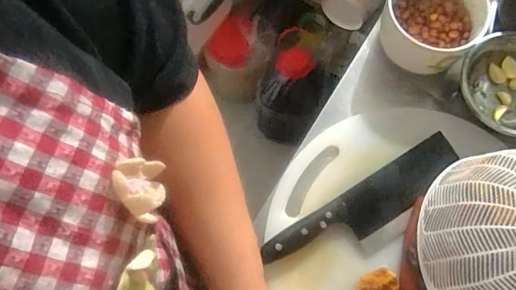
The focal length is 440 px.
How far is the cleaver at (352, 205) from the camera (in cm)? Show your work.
Opposite edges: (266, 265), (453, 147)
Real size ≈ 28.5 cm
Size in pixels = sqrt((453 - 266)^2 + (265 - 147)^2) = 221 px
Distance from the camera = focal length * real size / size in pixels = 440 * 28.5 / 221 = 56.7 cm
